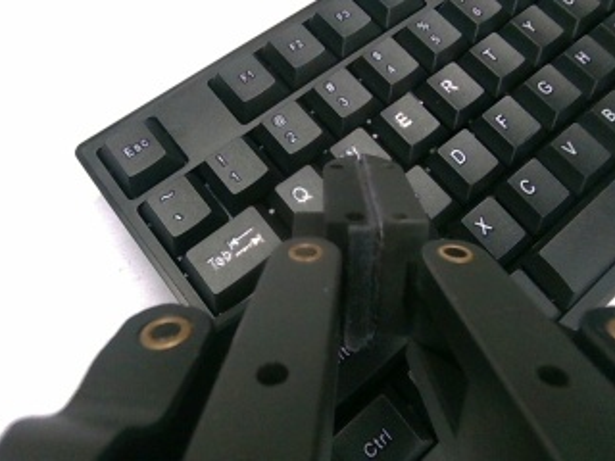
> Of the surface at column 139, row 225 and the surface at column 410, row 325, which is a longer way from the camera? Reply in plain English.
The surface at column 139, row 225 is the farther one.
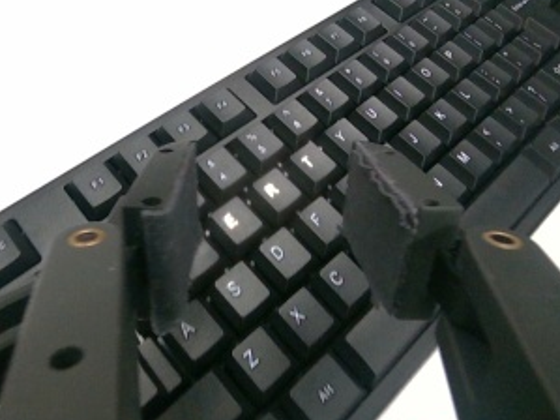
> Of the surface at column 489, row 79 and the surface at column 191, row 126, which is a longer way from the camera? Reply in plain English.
The surface at column 489, row 79 is the farther one.
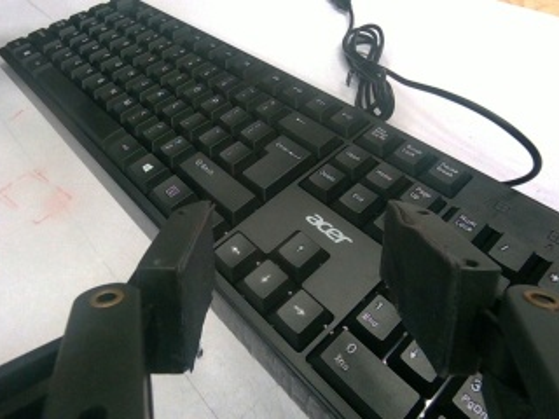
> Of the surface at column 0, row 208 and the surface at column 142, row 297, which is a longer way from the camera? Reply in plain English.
The surface at column 0, row 208 is the farther one.
